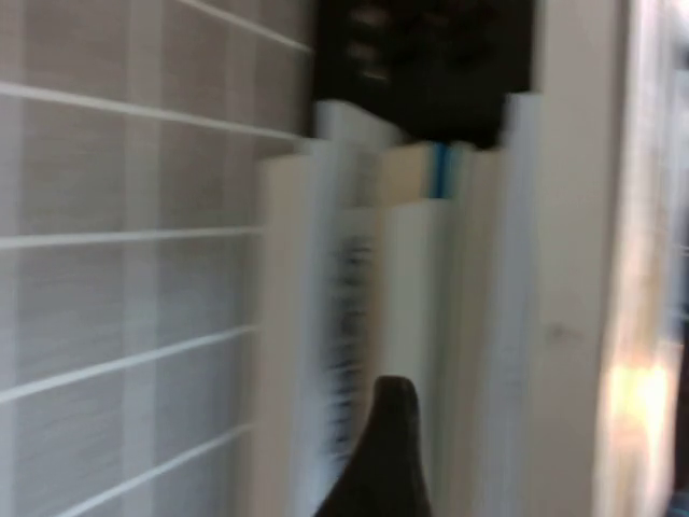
[request] Guess how far the desk at column 120, row 270 is from the lens. Answer in a sentence.
[reply] The camera sees the desk at column 120, row 270 at a depth of 225 mm.
[request] Guess how far the dark stand at column 420, row 55 is from the lens. Answer in a sentence.
[reply] The camera sees the dark stand at column 420, row 55 at a depth of 244 mm.
[request] Guess how far the spot at pixel column 522, row 227 is from the lens. Answer in a sentence.
[reply] The camera sees the spot at pixel column 522, row 227 at a depth of 197 mm.
[request] Guess how far the spot at pixel column 174, row 57 is from the lens. Answer in a sentence.
[reply] The camera sees the spot at pixel column 174, row 57 at a depth of 250 mm.
